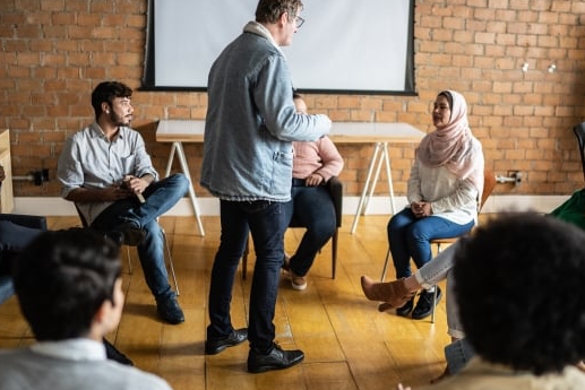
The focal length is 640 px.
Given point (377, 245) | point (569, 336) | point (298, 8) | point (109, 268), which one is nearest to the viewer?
point (569, 336)

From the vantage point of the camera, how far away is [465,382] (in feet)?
3.20

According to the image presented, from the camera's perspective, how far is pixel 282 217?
2.53 m

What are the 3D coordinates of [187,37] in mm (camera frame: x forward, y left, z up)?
(4491, 730, 1093)

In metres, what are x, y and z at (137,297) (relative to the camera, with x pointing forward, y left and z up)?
(3.38, 0.80, -0.53)

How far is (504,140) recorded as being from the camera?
4952mm

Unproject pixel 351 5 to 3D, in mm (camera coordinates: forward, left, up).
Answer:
(4566, -420, 1356)

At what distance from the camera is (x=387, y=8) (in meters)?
4.60

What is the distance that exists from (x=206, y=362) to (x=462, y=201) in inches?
57.8

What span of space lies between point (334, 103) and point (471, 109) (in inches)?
41.9

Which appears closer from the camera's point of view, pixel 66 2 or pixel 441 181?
pixel 441 181

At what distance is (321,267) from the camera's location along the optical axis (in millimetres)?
3874

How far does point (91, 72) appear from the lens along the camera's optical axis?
4.49 m

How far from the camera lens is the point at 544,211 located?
16.8 feet

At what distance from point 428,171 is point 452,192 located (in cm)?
17

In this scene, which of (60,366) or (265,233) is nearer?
(60,366)

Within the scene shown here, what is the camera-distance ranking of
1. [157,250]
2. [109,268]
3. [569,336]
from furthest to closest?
[157,250] > [109,268] > [569,336]

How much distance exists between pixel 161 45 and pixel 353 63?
1.37 meters

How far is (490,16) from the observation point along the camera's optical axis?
471 centimetres

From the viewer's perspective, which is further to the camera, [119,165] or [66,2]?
[66,2]

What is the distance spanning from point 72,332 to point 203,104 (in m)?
3.68

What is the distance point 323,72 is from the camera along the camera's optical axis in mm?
4669

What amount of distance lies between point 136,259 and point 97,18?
1700 millimetres
